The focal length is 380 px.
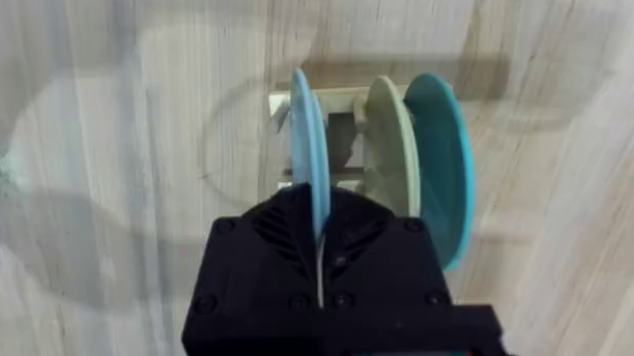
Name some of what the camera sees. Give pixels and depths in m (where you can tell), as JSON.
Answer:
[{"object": "cream plate", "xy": [387, 145]}, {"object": "light blue plate", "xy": [311, 145]}, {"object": "dish rack", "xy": [337, 154], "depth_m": 0.293}, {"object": "teal plate", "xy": [442, 159], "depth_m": 0.193}]

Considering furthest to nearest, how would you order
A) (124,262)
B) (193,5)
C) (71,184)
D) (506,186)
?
(124,262) → (71,184) → (506,186) → (193,5)

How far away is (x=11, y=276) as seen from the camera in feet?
1.212

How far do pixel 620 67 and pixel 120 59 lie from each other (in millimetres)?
352

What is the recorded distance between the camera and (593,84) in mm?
259

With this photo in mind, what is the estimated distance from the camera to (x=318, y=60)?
26.8 cm

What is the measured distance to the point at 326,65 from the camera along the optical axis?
0.269m

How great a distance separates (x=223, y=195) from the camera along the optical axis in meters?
0.315

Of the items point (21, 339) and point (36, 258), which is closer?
point (36, 258)

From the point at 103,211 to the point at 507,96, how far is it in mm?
339

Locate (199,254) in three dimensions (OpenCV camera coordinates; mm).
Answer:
(-105, 68, 340)

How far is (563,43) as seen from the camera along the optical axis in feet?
0.824

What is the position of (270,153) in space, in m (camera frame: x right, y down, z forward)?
(-0.036, -0.019, 0.298)

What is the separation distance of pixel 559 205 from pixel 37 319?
497mm

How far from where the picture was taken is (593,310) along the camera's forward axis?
0.328 m

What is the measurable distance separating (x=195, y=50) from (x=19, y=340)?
1.217ft

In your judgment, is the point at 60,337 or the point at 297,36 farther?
the point at 60,337

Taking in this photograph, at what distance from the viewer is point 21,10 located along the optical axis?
0.891 feet
